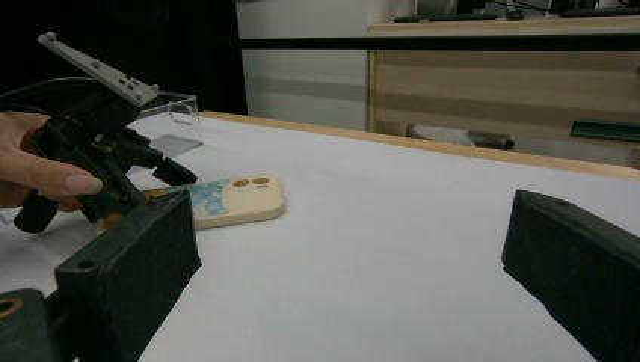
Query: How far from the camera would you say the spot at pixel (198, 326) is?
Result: roughly 20.4cm
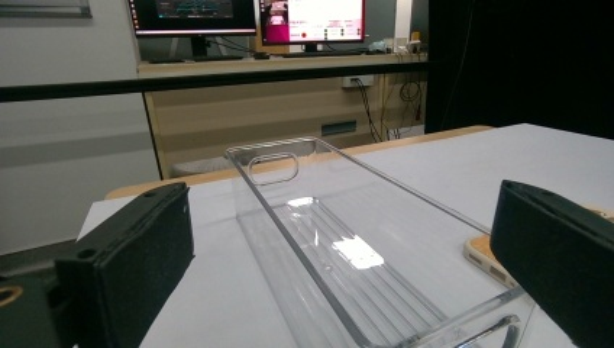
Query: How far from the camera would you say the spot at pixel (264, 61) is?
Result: roughly 143.7cm
